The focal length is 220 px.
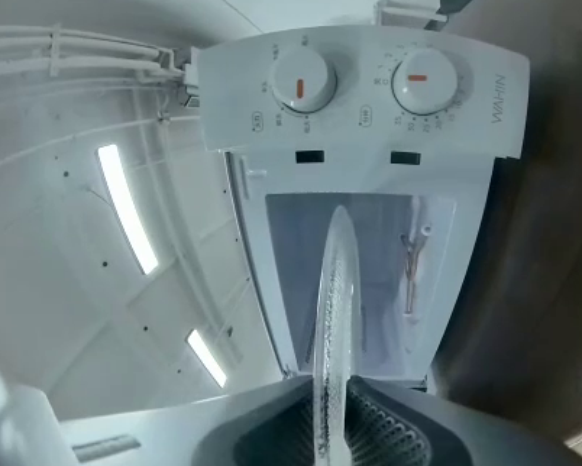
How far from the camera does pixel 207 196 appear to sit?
4.10 meters

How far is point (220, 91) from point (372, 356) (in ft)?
1.33

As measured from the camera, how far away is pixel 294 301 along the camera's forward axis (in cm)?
28.1

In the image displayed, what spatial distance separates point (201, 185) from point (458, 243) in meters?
4.22

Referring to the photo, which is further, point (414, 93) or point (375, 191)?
point (375, 191)

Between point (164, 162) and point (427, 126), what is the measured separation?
12.020 ft

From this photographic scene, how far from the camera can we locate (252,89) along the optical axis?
150 millimetres

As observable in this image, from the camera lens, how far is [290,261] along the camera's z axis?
0.859 feet

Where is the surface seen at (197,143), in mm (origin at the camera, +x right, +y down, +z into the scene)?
(-1616, -1532, 3740)

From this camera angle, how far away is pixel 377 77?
0.409 feet

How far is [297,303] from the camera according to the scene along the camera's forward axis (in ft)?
0.94

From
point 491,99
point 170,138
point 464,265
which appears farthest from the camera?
point 170,138

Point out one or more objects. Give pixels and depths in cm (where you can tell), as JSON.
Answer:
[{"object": "microwave", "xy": [365, 91], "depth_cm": 13.1}, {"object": "plate", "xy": [335, 300]}]

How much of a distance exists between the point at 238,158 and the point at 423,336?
300 millimetres

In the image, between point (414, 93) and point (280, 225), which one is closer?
point (414, 93)

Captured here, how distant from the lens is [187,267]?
3.59 metres

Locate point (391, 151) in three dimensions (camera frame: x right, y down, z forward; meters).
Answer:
(0.080, -0.071, 0.168)

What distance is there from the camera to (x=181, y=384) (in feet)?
10.46
